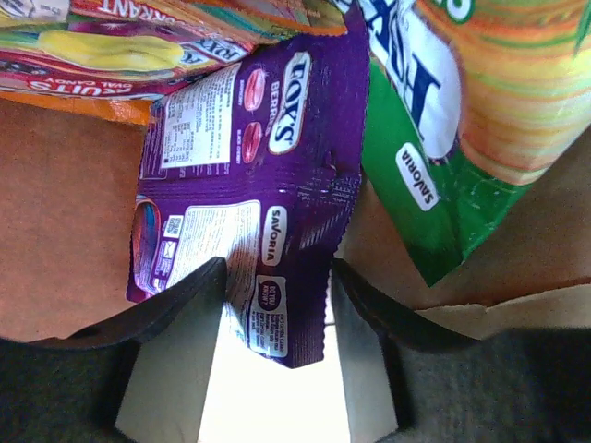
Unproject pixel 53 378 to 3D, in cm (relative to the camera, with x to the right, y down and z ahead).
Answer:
(-3.2, 2.1, 4.7)

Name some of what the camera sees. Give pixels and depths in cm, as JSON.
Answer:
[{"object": "green packet", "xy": [434, 213], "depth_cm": 10.5}, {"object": "purple packet", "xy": [269, 185], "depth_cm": 13.3}]

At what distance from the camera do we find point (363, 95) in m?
0.123

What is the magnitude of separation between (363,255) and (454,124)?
0.067 m

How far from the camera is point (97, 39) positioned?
13.1cm

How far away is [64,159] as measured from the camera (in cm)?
21.9

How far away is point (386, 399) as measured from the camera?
64mm

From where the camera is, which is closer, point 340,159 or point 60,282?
point 340,159

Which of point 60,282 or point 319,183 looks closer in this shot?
point 319,183

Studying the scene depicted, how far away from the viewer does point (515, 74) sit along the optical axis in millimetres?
69

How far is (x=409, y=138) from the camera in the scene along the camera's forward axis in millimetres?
112

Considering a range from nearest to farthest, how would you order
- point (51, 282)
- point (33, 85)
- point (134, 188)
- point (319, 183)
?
point (319, 183)
point (33, 85)
point (51, 282)
point (134, 188)

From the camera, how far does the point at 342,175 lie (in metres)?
0.130

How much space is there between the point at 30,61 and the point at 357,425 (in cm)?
17.3

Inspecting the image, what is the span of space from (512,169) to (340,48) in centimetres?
7.7

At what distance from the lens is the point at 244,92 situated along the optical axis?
15.4cm

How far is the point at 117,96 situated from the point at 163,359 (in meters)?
0.153

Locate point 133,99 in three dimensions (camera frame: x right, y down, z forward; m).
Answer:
(-0.086, -0.065, 0.192)
